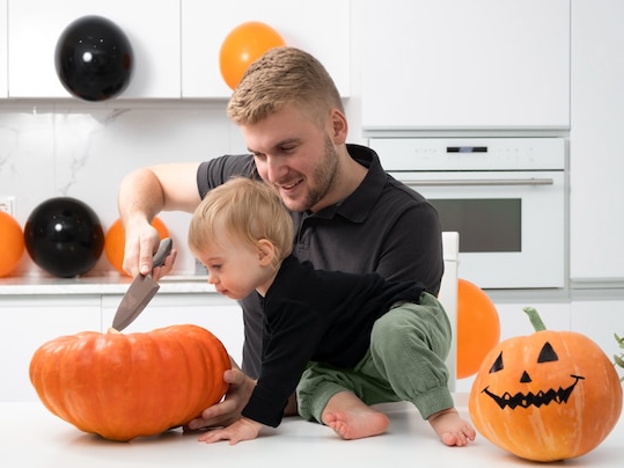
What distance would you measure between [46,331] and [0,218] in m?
0.56

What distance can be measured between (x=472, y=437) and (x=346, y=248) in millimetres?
570

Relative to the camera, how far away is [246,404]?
138cm

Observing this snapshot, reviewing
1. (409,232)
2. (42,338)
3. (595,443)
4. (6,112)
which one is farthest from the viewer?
(6,112)

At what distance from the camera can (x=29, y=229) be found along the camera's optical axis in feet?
11.5

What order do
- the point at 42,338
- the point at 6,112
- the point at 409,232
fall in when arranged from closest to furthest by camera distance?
the point at 409,232
the point at 42,338
the point at 6,112

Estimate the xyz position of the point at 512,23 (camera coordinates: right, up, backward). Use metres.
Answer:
(0.66, 0.69, -3.37)

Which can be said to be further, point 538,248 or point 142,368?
point 538,248

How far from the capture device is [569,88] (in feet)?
11.2

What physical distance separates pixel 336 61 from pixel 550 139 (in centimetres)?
79

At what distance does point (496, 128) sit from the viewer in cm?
338

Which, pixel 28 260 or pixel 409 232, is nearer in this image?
pixel 409 232

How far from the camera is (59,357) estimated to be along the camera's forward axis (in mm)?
1254

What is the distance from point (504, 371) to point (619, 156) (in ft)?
7.91

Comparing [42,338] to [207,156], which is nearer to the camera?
[42,338]

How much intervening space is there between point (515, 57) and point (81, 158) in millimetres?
1648

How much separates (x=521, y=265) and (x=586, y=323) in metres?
0.29

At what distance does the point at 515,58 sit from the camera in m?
3.38

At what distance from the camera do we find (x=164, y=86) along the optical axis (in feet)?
11.8

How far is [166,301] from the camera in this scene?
325 centimetres

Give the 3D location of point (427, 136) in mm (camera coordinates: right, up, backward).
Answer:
(381, 322, -3364)

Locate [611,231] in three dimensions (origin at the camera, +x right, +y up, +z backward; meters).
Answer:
(1.00, 0.01, -3.42)

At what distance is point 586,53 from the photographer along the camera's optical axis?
11.2 ft
